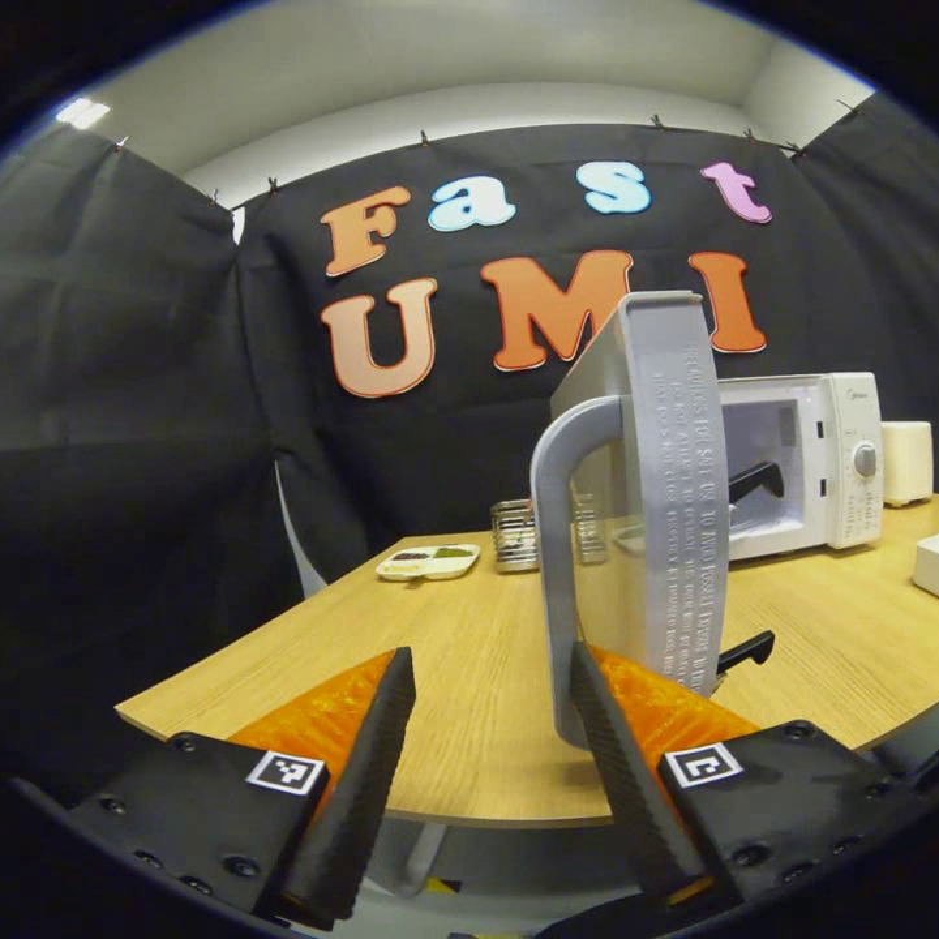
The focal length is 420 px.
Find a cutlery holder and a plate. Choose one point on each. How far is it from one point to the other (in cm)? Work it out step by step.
Cutlery holder: pixel (514, 537), depth ≈ 64.3 cm
Plate: pixel (428, 560), depth ≈ 69.4 cm
Difference across the image ≈ 15.1 cm
Depth difference = 69.4 − 64.3 = 5.1 cm
Distance = √(difference across the image² + depth difference²) = √(15.1² + 5.1²) = 15.9 cm
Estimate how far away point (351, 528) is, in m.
1.173
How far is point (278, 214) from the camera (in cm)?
101.3
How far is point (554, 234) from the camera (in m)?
0.880
